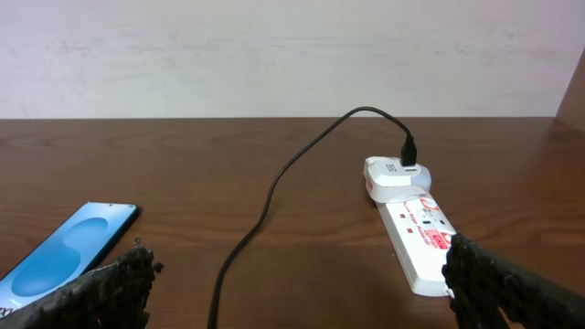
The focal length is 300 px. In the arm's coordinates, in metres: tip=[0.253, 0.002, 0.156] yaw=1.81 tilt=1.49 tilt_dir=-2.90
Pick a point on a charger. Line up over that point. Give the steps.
Charger: pixel (395, 180)
Where the gripper would land: below the image
Gap right in the image ≈ 0.113 m
Gap up in the image ≈ 0.212 m
Image right, in the arm's axes = (cos(yaw), sin(yaw)) = (cos(1.81), sin(1.81)) = (-0.237, 0.972)
Image up, in the arm's axes = (-sin(yaw), cos(yaw)) = (-0.972, -0.237)
Move = gap right × image right + gap up × image up = 0.113 × (-0.237, 0.972) + 0.212 × (-0.972, -0.237) = (-0.233, 0.060) m
New position = tip + move = (0.253, 0.002) + (-0.233, 0.060) = (0.020, 0.062) m
Length of the move = √((-0.233)² + 0.060²) = 0.241 m
Lined up before moving (within 0.02 m)? 0.241 ≥ 0.02, so no
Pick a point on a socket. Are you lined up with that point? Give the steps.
Socket: pixel (416, 232)
Where the gripper would land: below the image
Gap right in the image ≈ 0.124 m
Gap up in the image ≈ 0.160 m
Image right, in the arm's axes = (cos(yaw), sin(yaw)) = (cos(1.81), sin(1.81)) = (-0.237, 0.972)
Image up, in the arm's axes = (-sin(yaw), cos(yaw)) = (-0.972, -0.237)
Move = gap right × image right + gap up × image up = 0.124 × (-0.237, 0.972) + 0.160 × (-0.972, -0.237) = (-0.185, 0.083) m
New position = tip + move = (0.253, 0.002) + (-0.185, 0.083) = (0.068, 0.085) m
Length of the move = √((-0.185)² + 0.083²) = 0.203 m
Lined up (within 0.02 m)? 0.203 ≥ 0.02, so no
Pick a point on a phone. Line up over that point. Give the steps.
Phone: pixel (69, 251)
Where the gripper would land: below the image
Gap right in the image ≈ -0.229 m
Gap up in the image ≈ 0.150 m
Image right, in the arm's axes = (cos(yaw), sin(yaw)) = (cos(1.81), sin(1.81)) = (-0.237, 0.972)
Image up, in the arm's axes = (-sin(yaw), cos(yaw)) = (-0.972, -0.237)
Move = gap right × image right + gap up × image up = -0.229 × (-0.237, 0.972) + 0.150 × (-0.972, -0.237) = (-0.092, -0.258) m
New position = tip + move = (0.253, 0.002) + (-0.092, -0.258) = (0.161, -0.256) m
Length of the move = √((-0.092)² + (-0.258)²) = 0.274 m
Lined up before moving (within 0.02 m)? 0.274 ≥ 0.02, so no
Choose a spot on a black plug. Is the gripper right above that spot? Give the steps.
Black plug: pixel (409, 151)
Where the gripper would land: below the image
Gap right in the image ≈ 0.131 m
Gap up in the image ≈ 0.232 m
Image right, in the arm's axes = (cos(yaw), sin(yaw)) = (cos(1.81), sin(1.81)) = (-0.237, 0.972)
Image up, in the arm's axes = (-sin(yaw), cos(yaw)) = (-0.972, -0.237)
Move = gap right × image right + gap up × image up = 0.131 × (-0.237, 0.972) + 0.232 × (-0.972, -0.237) = (-0.257, 0.072) m
New position = tip + move = (0.253, 0.002) + (-0.257, 0.072) = (-0.004, 0.074) m
Length of the move = √((-0.257)² + 0.072²) = 0.267 m
Lined up (within 0.02 m)? 0.267 ≥ 0.02, so no
